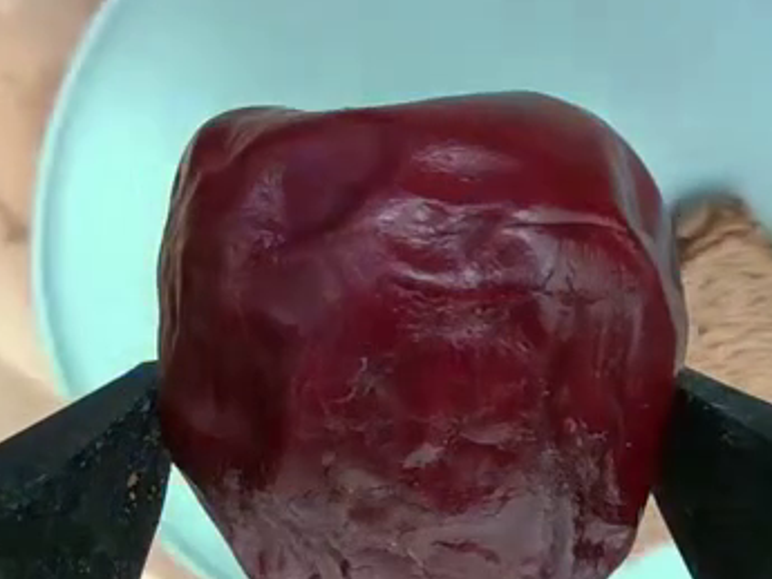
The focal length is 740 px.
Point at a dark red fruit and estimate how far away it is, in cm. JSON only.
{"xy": [424, 381], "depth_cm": 8.0}
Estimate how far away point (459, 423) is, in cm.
8.1
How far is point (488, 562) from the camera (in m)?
0.090
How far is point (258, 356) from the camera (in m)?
0.083
